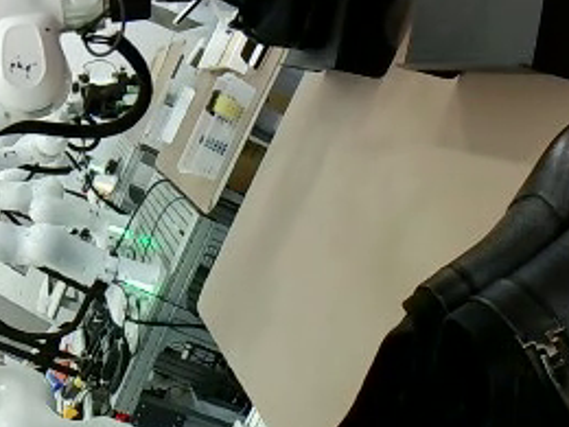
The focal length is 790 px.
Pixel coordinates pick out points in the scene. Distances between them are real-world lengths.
### What distance is there between point column 93, row 274 and point column 563, row 191? Answer in a sentence.
That's roughly 1.913 meters.

### What's the distance to point column 447, row 101 from the camera position? Tell me briefly.
Maybe 0.756 meters.

### please estimate depth for point column 524, row 36
Answer in a sentence.
I'd estimate 0.541 meters.

### Guess how far point column 93, row 274 is from the lens. Tell me briefly.
About 2.235 meters.

### distance from camera to point column 449, row 279? Tell me briefly.
0.469 meters from the camera.

### Length of the straight line joining point column 524, row 36 and point column 447, row 101? Tell me briefly.
Close to 0.215 meters.

